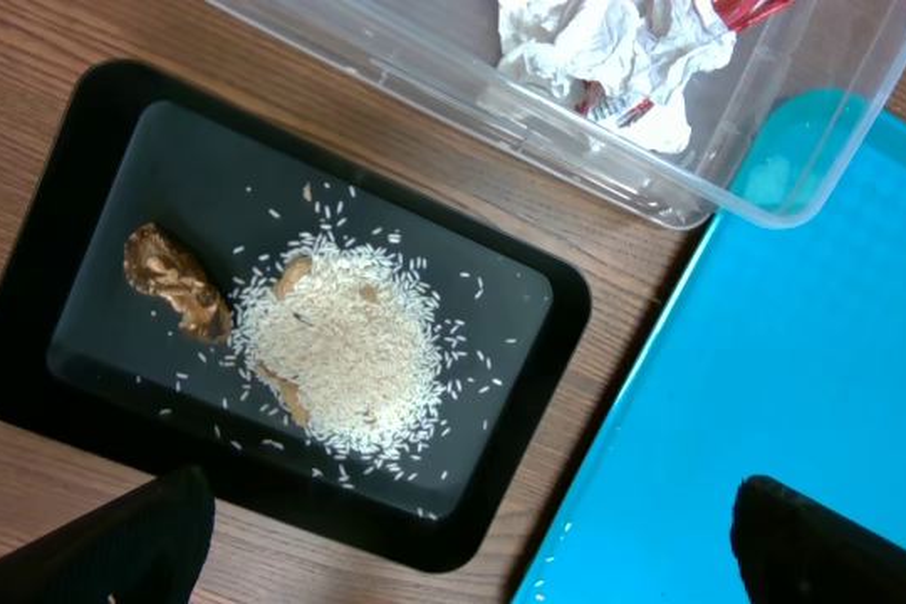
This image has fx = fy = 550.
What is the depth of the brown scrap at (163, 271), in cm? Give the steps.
True size ≈ 6.6 cm
Edges: (127, 239), (229, 331)
Size in the image = √((229 - 127)² + (331 - 239)²) = 137 px
Depth = focal length · true size / size in the image = 550 · 6.6 / 137 = 26.5 cm
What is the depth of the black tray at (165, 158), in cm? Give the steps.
True size ≈ 27.8 cm
Edges: (25, 221), (529, 437)
Size in the image = √((529 - 25)² + (437 - 221)²) = 548 px
Depth = focal length · true size / size in the image = 550 · 27.8 / 548 = 27.9 cm
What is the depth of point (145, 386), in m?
0.303
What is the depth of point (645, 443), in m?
0.342
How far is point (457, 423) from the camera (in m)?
0.326
